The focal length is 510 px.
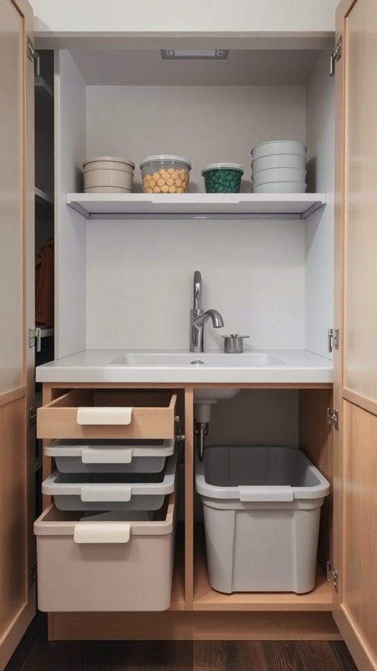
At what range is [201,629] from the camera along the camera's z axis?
62.0 inches

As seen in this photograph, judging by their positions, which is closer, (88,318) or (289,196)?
(289,196)

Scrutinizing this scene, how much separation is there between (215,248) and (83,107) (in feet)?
2.58

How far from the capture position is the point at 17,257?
1.41 metres

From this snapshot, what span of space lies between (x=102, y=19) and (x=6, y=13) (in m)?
0.30

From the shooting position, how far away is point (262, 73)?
204cm

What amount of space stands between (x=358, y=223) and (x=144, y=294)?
108cm

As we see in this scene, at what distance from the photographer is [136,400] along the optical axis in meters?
2.09

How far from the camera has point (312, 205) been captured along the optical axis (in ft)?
6.25

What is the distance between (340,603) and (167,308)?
4.07 ft

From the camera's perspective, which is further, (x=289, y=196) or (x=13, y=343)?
(x=289, y=196)

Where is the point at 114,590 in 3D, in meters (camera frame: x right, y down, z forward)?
(-0.19, 0.66, 1.32)

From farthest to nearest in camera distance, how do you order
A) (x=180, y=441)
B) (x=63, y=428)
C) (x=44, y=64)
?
(x=44, y=64) → (x=180, y=441) → (x=63, y=428)

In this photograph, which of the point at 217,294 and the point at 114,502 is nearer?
the point at 114,502

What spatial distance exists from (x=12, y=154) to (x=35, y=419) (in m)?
0.75

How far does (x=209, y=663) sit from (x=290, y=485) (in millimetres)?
737

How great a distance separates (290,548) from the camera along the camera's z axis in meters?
1.54

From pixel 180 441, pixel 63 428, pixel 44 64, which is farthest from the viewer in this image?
pixel 44 64

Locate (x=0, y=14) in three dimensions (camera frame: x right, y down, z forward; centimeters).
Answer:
(-46, -79, 126)

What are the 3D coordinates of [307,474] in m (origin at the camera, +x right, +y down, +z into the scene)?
(0.41, 0.48, 1.78)

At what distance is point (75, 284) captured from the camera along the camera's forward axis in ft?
6.43

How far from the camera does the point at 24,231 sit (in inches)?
57.1

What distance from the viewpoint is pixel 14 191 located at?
4.51ft
